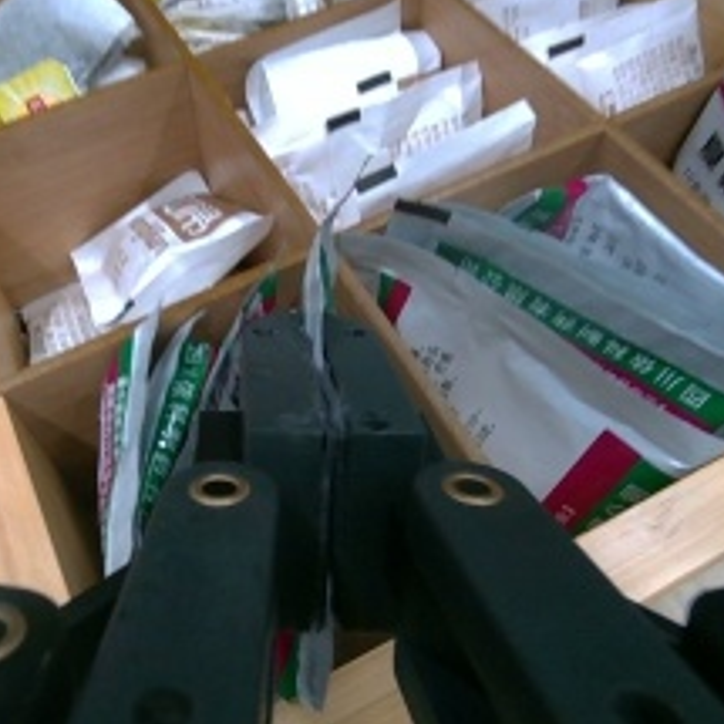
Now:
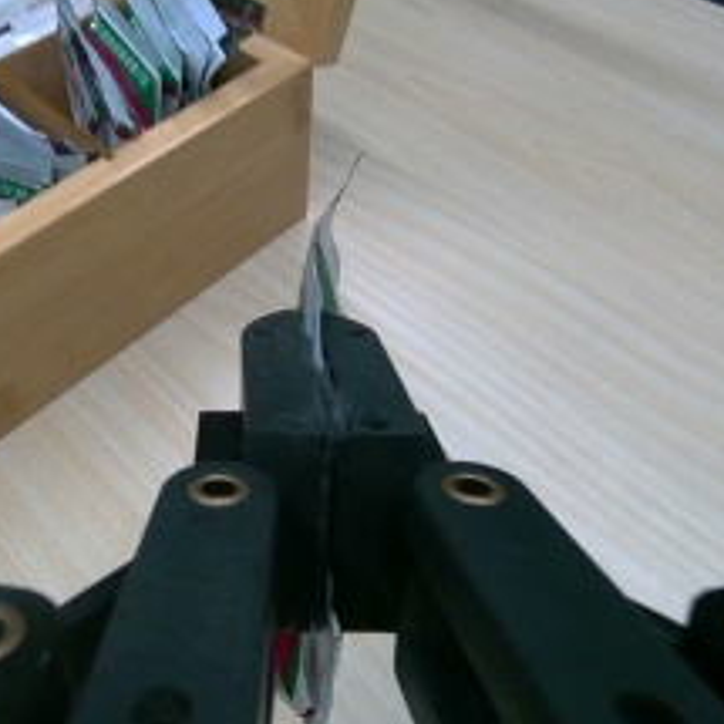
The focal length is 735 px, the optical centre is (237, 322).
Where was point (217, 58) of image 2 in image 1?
out of view
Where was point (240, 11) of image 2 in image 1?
out of view
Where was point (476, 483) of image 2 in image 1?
on the gripper
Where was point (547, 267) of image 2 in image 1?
out of view
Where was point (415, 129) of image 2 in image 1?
out of view
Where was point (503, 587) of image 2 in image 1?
on the gripper
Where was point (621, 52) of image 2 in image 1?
out of view
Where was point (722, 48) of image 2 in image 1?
out of view
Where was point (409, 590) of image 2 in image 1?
on the gripper
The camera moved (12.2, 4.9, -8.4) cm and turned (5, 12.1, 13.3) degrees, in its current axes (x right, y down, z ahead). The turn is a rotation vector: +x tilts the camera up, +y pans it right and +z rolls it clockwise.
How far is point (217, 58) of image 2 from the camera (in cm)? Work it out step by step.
Match in image 1: out of view, so can't triangulate
Depth by eye ≈ 23.1 cm
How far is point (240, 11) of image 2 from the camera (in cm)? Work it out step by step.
Match in image 1: out of view, so can't triangulate
Depth by eye ≈ 27.1 cm
